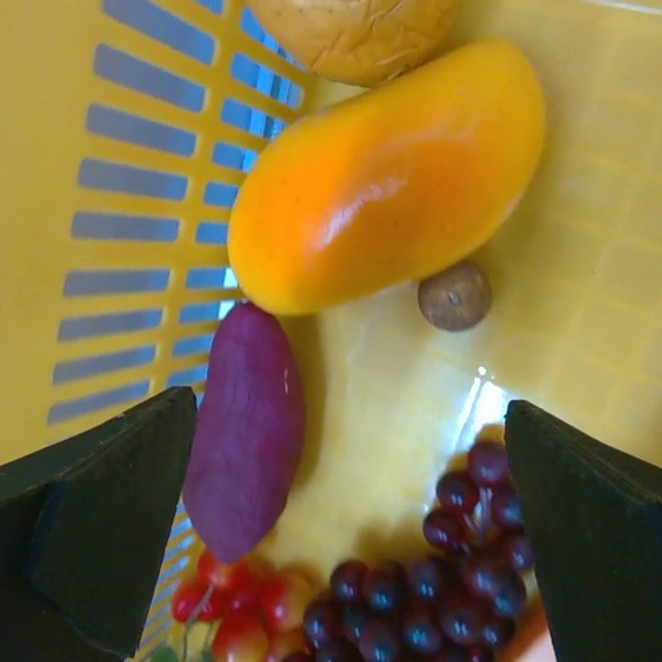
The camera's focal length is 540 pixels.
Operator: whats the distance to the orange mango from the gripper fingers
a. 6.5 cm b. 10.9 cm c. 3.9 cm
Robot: a.
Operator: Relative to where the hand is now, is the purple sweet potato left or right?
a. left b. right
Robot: a.
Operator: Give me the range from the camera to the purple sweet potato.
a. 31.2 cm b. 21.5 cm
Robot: b.
